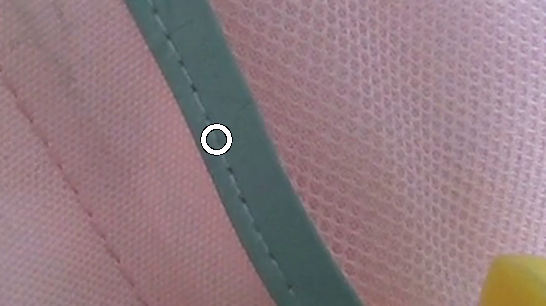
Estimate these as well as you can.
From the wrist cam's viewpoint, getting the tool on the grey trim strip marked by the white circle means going up.
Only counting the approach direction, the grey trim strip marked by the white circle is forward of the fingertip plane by 0.6 centimetres.
